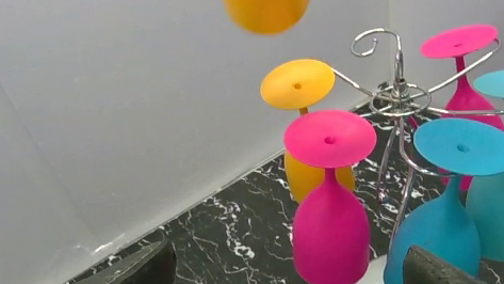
The separation between the fingertips and the pink disc seen at column 331, row 139 measures 0.21 meters.
